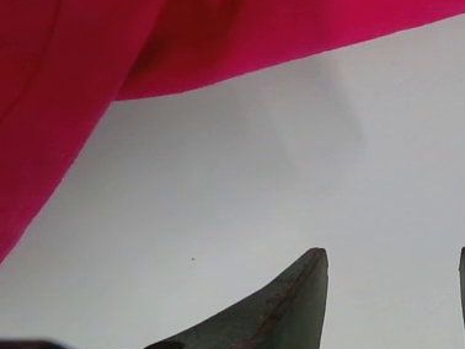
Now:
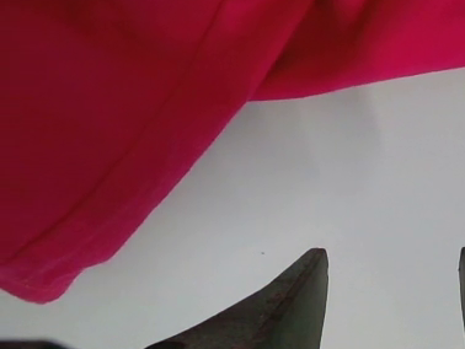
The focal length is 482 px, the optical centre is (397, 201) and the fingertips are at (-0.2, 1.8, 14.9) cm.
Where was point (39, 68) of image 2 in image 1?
out of view
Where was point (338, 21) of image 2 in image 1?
[206, 2]
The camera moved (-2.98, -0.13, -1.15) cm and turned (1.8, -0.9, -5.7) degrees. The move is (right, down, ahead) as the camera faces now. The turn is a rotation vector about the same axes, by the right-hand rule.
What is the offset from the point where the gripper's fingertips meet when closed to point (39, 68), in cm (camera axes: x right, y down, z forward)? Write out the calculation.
Same point in image 1: out of view, so can't triangulate
Depth by eye ≈ 13.1 cm
Right of the camera ≈ -9.9 cm
Down from the camera ≈ -3.7 cm
Offset = (right, down, depth) - fingertips = (-9.9, -3.7, 13.1) - (-0.2, 1.8, 14.9) = (-9.7, -5.5, -1.8) cm
Between the fingers? no
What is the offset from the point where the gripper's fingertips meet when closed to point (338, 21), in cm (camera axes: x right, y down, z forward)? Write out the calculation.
Same point in image 1: (206, 2)
Lens distortion: small
Without the rotation = (206, 2) rotated by (-1.8, 0.9, 5.7) degrees = (237, 3)
Parallax in x = 237 - 338 = -101 px
Pixels from centre = 237 - 397 = -160 px
Depth = (focal length × move right - pixels from centre × move ahead) / parallax = (482 × (-2.98) - (-160) × (-1.15)) / (-101) = (-1436.36 - 184) / (-101) = -1620.36 / (-101) = 16.0 cm
Right of the camera = (x - centre x) × depth / focal length = (338 - 397) × 16.0 / 482 = -2.0 cm
Down from the camera = (y - centre y) × depth / focal length = (21 - 201) × 16.0 / 482 = -6.0 cm
Offset = (right, down, depth) - fingertips = (-2.0, -6.0, 16.0) - (-0.2, 1.8, 14.9) = (-1.8, -7.8, 1.1) cm
Between the fingers? no
